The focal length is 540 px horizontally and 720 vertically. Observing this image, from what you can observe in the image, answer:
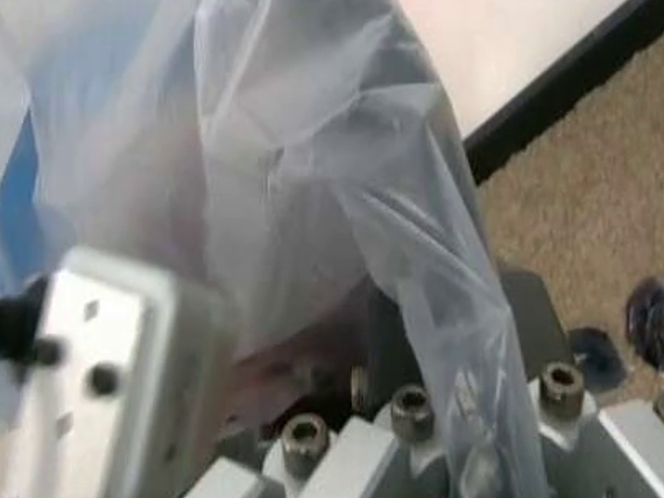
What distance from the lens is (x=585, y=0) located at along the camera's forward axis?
1.432 ft

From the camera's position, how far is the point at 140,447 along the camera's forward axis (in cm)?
12.2

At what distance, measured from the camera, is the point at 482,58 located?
0.455 meters

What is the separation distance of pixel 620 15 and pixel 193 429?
46.3 cm

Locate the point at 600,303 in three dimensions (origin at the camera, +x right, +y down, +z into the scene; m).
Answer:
(0.226, 0.034, 0.428)

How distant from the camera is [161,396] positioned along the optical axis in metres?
0.124

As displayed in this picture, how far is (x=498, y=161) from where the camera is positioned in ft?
1.717

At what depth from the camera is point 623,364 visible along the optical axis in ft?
1.316

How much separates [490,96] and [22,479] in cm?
44.0

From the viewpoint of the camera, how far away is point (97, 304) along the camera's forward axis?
0.130m

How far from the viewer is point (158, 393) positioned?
12.3 centimetres

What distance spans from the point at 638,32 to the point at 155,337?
486 mm

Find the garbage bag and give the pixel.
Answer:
(276, 140)

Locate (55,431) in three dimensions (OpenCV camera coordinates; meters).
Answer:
(-0.062, 0.031, 0.127)

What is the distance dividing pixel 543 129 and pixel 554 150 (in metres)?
0.020
